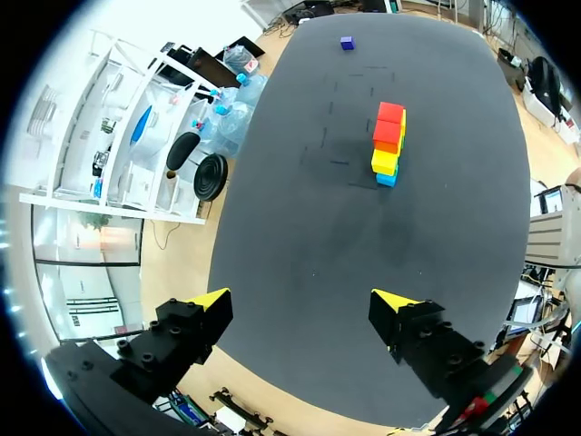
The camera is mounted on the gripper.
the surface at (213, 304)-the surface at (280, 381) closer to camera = surface at (213, 304)
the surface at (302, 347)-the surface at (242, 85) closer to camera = surface at (302, 347)
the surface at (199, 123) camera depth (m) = 1.10
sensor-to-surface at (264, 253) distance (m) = 0.38
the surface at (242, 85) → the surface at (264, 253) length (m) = 1.23
